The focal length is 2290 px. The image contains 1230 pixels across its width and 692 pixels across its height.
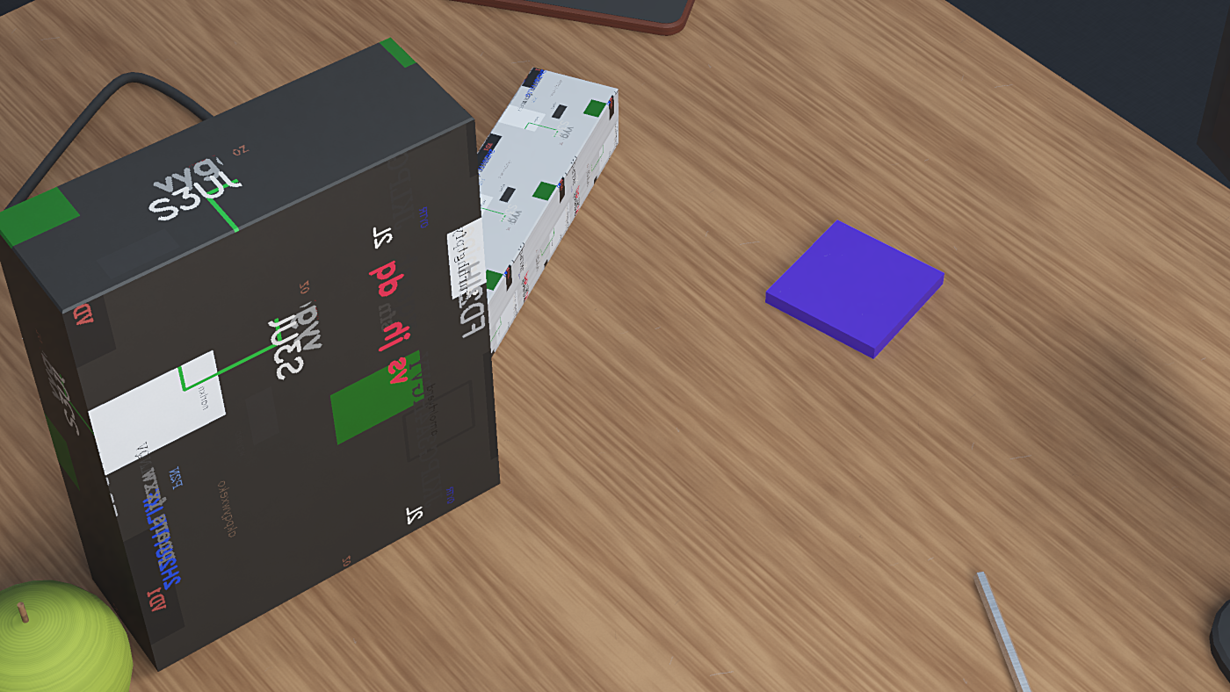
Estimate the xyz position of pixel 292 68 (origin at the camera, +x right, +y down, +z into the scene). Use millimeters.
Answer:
(-168, -144, 1191)

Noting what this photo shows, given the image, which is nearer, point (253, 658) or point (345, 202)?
point (345, 202)

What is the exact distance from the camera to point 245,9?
122.5 centimetres

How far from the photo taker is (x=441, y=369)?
92.3cm

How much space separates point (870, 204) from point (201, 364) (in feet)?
1.32

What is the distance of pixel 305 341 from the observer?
2.828ft

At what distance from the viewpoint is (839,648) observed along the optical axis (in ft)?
3.08

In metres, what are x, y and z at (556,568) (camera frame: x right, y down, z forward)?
(-0.025, 0.094, 0.968)

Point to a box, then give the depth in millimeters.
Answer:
[263,344], 849 millimeters

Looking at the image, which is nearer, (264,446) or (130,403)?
(130,403)

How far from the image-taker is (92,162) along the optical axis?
3.751ft

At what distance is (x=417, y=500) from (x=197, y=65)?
0.34 m

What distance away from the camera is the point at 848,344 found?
105.3cm

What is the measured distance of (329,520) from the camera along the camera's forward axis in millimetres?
940

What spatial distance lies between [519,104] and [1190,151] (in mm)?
1216

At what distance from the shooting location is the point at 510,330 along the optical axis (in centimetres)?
106.2

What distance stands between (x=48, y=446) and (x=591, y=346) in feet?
0.81

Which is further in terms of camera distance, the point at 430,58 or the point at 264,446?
the point at 430,58
